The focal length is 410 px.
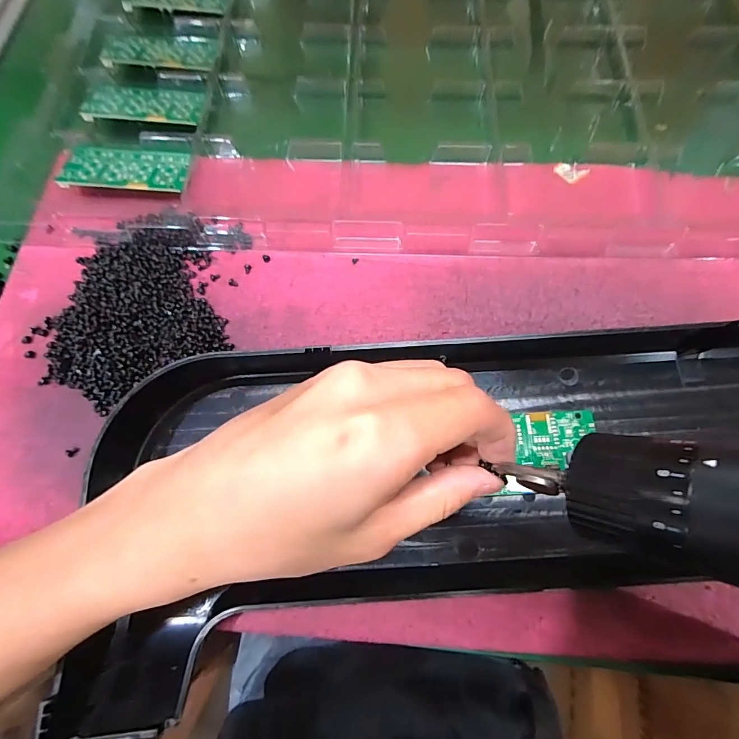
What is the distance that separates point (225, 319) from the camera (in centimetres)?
29.2

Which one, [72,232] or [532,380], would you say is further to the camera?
[72,232]

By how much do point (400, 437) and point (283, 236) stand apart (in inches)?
9.34

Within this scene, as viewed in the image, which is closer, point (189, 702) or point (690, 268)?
point (690, 268)

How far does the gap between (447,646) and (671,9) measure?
1.915 feet

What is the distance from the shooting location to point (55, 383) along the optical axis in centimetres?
27.6

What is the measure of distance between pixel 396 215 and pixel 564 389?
176 mm

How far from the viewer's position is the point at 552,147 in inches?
13.17

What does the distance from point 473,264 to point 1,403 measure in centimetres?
33.6

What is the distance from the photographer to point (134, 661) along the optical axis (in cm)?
22.1

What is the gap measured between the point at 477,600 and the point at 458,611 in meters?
0.013

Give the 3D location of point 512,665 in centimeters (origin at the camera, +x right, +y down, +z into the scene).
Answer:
(13.4, 27.7, 38.6)

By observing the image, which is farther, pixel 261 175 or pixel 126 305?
pixel 261 175

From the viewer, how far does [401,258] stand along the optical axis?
30.7cm

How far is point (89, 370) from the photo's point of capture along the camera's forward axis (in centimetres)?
27.1

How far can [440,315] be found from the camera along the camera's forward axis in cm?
29.3

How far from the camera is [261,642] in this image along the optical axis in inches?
16.90

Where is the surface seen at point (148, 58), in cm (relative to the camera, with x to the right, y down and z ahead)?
(-18.9, -26.6, 35.4)

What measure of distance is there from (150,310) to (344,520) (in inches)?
9.11

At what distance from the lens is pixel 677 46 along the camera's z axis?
392mm

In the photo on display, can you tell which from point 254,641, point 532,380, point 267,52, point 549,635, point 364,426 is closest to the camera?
point 364,426

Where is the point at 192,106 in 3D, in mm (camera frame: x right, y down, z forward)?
(-146, -217, 341)

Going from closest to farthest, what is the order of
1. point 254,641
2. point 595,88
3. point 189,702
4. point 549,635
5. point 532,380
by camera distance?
point 549,635 → point 532,380 → point 595,88 → point 254,641 → point 189,702
